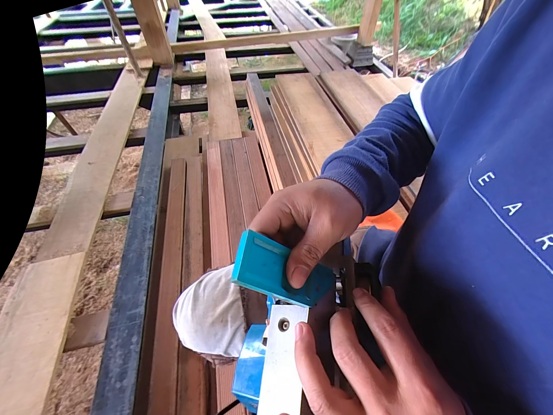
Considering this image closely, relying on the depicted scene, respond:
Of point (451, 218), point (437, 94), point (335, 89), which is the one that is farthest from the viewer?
point (335, 89)

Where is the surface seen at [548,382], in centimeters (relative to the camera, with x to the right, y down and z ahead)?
(18.7, 12.1, 16.0)

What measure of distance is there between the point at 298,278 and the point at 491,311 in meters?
0.16

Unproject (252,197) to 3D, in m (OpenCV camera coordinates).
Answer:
(-0.110, -0.045, 1.076)

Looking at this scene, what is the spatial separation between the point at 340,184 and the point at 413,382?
0.15 metres

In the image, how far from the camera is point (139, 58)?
6.702ft

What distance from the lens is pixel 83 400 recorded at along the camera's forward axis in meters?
1.30

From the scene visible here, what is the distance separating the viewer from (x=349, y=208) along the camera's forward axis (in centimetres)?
20.2

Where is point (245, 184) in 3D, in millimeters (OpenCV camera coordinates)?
(-150, -109, 1120)

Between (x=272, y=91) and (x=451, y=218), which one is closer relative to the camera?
(x=451, y=218)

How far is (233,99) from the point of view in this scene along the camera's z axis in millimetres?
1788

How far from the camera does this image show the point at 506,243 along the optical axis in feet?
0.57

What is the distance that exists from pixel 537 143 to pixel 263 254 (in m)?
0.21

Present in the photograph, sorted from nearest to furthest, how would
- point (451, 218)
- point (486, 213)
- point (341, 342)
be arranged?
point (341, 342) → point (486, 213) → point (451, 218)

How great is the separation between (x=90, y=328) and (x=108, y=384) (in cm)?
17.2

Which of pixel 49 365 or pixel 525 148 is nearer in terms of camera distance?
pixel 525 148

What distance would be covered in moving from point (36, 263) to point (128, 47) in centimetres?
178.1

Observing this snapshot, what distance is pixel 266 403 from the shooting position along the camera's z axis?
8.07 inches

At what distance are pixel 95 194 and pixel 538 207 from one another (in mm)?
1281

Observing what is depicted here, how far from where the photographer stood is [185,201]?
1.07 meters

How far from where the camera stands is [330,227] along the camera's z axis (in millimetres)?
191

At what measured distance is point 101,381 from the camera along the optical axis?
1.977ft

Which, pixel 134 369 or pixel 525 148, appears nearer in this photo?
pixel 525 148
